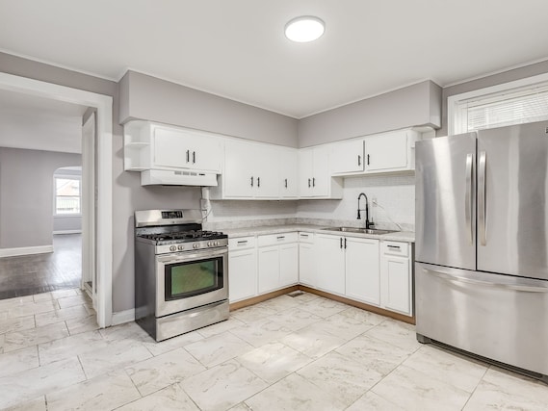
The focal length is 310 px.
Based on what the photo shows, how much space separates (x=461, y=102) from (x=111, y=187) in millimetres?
3926

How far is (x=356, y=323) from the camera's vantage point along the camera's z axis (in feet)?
11.0

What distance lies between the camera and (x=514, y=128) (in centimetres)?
236

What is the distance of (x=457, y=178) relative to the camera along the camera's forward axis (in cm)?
263

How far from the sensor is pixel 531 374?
7.65 feet

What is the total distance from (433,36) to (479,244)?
5.69ft

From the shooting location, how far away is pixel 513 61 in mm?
2976

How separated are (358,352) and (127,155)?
3.04m

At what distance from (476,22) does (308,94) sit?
1.89 meters

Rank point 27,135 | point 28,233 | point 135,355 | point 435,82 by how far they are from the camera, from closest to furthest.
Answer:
point 135,355 < point 435,82 < point 27,135 < point 28,233

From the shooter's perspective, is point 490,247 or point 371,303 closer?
point 490,247

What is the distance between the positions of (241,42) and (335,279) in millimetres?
2904

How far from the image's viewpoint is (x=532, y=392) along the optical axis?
7.09 feet

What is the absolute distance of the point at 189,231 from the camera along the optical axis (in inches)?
150

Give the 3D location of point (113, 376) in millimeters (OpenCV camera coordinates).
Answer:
(-1217, 1297, 2321)

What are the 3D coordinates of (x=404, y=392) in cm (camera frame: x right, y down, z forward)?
(91, 130, 216)

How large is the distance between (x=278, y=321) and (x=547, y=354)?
2238mm

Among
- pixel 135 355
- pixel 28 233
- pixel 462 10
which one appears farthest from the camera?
pixel 28 233

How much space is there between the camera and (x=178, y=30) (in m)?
2.41

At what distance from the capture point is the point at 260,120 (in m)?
4.35

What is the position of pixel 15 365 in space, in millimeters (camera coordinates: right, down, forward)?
(-2105, 1303, 2490)

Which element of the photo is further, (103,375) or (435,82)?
(435,82)

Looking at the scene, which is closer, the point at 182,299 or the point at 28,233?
the point at 182,299
